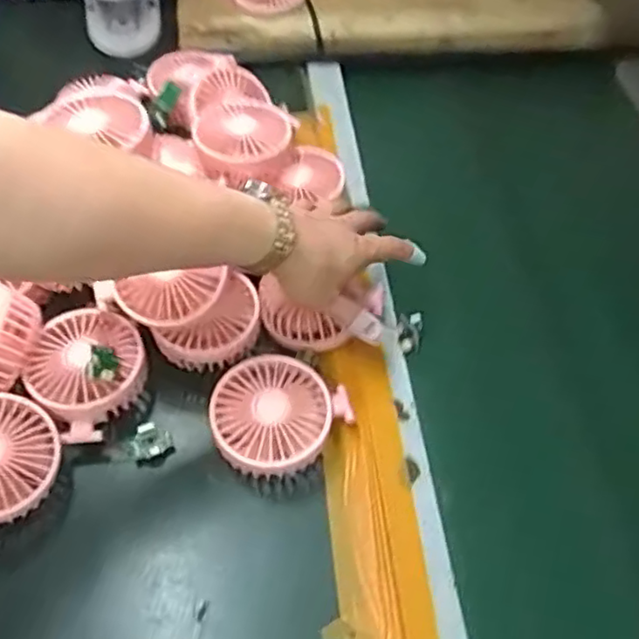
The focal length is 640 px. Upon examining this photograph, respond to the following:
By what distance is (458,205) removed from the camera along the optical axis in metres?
0.84

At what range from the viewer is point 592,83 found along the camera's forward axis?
77.6 cm

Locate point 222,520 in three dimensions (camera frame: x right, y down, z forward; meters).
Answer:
(-0.077, 0.158, 0.504)

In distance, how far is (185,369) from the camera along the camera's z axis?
0.52 m

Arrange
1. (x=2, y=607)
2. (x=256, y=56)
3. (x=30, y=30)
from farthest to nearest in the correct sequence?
(x=30, y=30), (x=256, y=56), (x=2, y=607)

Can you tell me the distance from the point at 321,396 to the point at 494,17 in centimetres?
53.8

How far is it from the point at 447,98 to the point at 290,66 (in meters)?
0.20

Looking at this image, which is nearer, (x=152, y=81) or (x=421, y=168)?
(x=152, y=81)

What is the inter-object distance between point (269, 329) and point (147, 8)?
20.00 inches

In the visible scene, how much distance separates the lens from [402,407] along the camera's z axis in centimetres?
50.6

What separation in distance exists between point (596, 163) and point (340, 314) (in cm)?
46.3

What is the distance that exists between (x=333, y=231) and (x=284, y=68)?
387mm

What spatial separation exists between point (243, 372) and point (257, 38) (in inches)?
18.14

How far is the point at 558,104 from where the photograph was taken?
2.558 feet

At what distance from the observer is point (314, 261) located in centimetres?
41.5

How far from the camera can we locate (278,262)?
0.42m

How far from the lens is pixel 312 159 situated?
2.021 ft

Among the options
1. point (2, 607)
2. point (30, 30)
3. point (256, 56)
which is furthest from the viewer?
point (30, 30)

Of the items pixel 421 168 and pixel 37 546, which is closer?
pixel 37 546

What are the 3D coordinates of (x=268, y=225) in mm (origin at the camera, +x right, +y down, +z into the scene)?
(-31, -57, 392)

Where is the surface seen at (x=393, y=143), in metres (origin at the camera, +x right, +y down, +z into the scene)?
(0.095, -0.226, 0.824)

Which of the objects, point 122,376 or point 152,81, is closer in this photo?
point 122,376

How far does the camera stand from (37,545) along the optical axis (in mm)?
454
